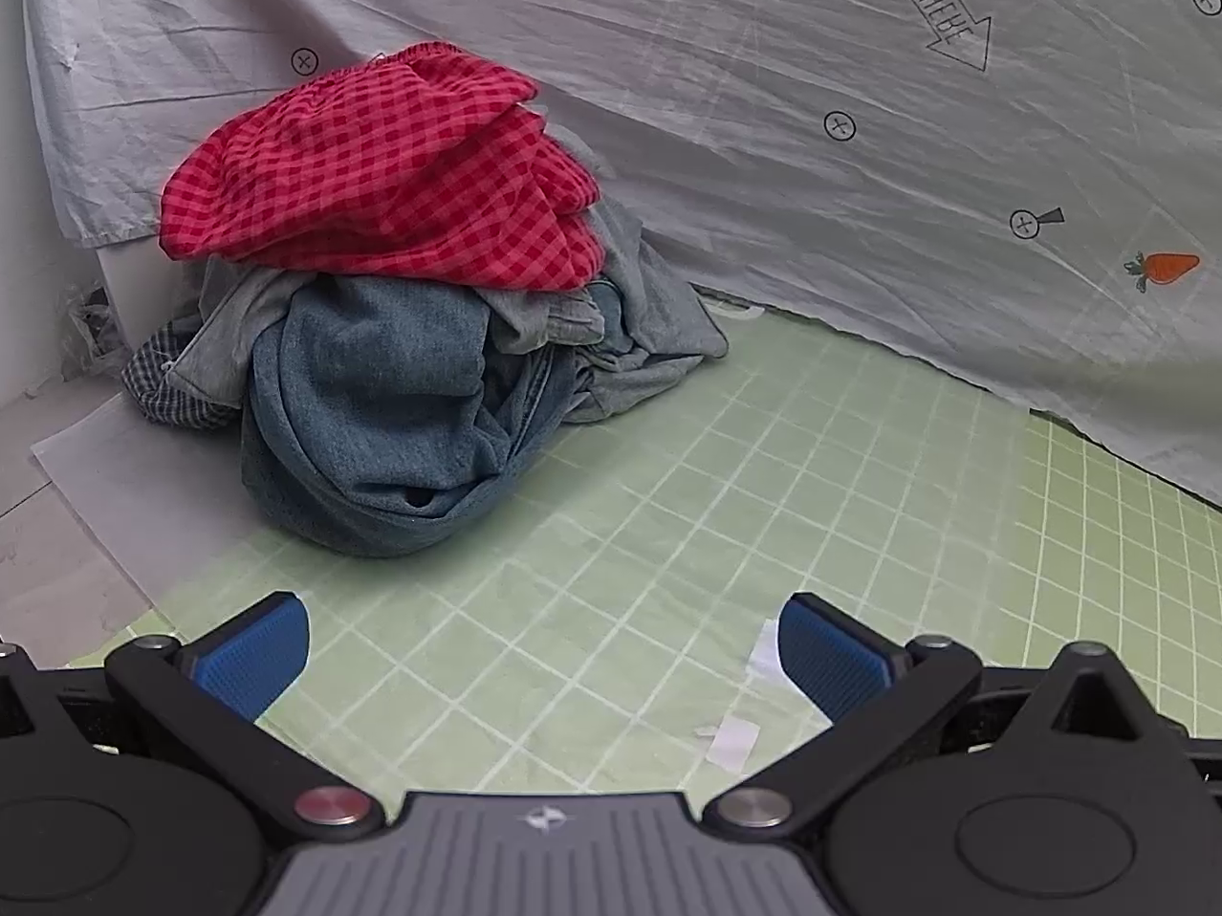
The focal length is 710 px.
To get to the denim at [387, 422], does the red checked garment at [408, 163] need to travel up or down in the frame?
down
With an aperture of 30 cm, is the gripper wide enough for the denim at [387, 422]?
Yes.
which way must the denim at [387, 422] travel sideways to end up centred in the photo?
right
